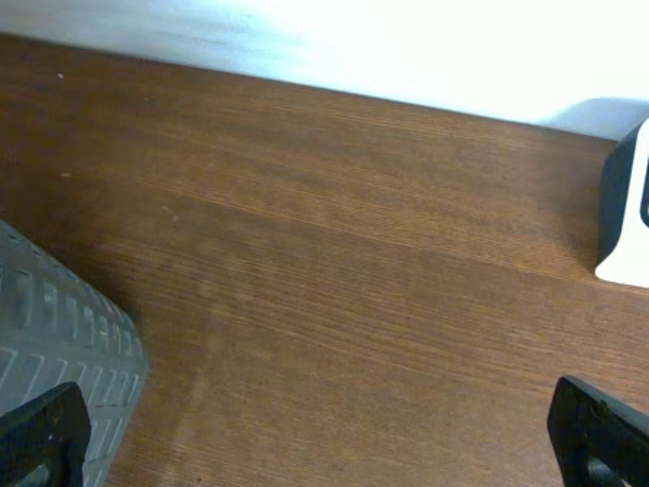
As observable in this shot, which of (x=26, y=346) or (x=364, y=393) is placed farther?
(x=364, y=393)

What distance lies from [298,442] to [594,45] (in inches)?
15.32

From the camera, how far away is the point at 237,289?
422mm

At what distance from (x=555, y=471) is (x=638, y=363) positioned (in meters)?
0.113

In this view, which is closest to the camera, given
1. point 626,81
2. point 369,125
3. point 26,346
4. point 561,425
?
point 561,425

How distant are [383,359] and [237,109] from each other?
11.44 inches

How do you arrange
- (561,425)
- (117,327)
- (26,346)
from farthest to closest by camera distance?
(117,327)
(26,346)
(561,425)

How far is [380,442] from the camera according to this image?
0.372 m

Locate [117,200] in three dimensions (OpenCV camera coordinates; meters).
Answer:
(-0.204, -0.043, 0.460)

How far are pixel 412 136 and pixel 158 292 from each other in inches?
11.19

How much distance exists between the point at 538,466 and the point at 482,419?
52 mm

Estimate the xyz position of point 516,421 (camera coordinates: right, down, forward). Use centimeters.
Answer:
(15.2, 14.1, 37.2)

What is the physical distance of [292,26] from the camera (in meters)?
0.426

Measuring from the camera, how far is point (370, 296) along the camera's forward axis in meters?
0.413

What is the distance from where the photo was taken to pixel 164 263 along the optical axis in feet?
1.425

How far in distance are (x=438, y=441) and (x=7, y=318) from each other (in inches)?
12.17

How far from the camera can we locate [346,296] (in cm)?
41.4

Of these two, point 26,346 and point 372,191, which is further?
point 372,191

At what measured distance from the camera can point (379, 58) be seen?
17.07 inches

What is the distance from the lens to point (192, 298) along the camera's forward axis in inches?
16.59

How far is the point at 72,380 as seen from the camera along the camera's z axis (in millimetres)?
259

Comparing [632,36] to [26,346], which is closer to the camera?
[26,346]

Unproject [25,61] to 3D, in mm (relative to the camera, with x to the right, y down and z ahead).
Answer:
(-342, -208, 528)
